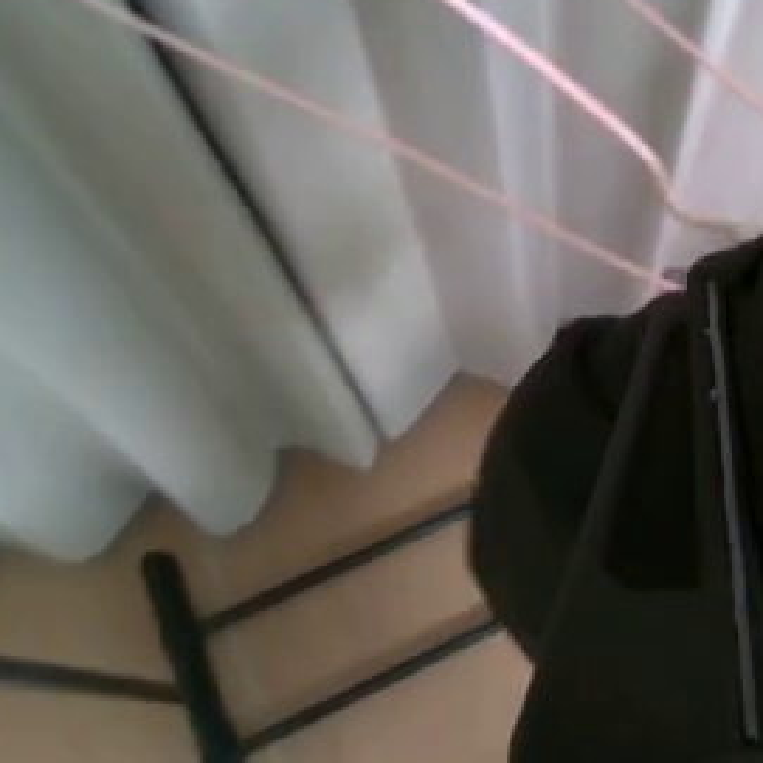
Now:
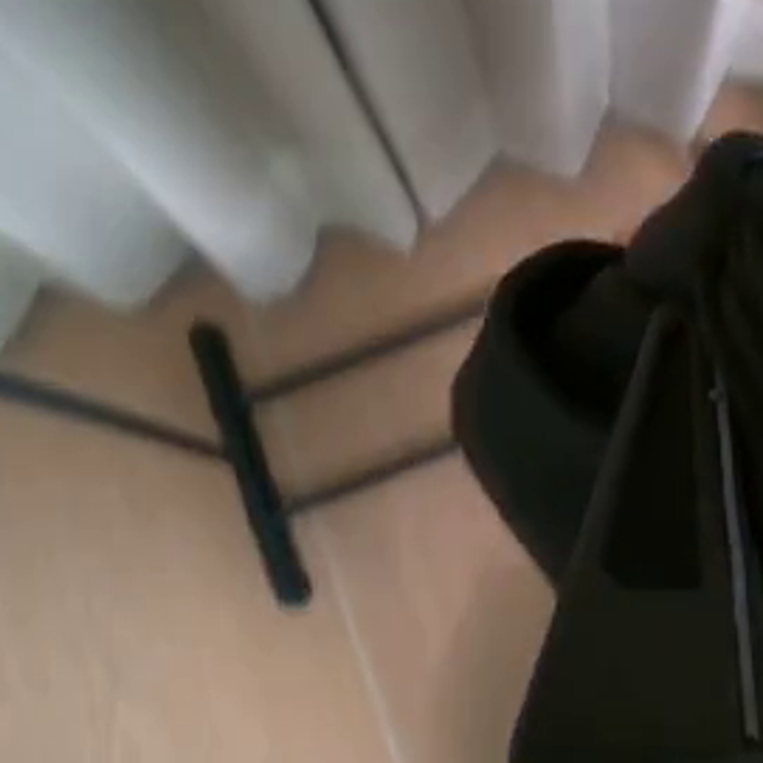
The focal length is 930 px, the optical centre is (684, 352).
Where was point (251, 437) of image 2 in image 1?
[205, 671]
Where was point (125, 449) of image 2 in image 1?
[69, 697]
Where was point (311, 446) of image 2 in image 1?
[268, 676]
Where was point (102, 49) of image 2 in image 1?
[75, 315]
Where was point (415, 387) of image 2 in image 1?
[377, 602]
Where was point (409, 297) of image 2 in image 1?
[369, 513]
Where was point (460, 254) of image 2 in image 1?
[422, 466]
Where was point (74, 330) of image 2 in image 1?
[20, 581]
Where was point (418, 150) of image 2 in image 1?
[377, 375]
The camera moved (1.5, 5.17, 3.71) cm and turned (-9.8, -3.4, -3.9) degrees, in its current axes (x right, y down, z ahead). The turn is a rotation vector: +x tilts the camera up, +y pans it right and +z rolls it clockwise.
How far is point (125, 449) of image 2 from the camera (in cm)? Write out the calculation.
Match in image 1: (69, 697)
Lens distortion: too large to triangulate
Depth ≈ 125.9 cm
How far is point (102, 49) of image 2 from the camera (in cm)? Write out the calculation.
Match in image 1: (75, 315)
Lens distortion: too large to triangulate
Depth ≈ 78.7 cm
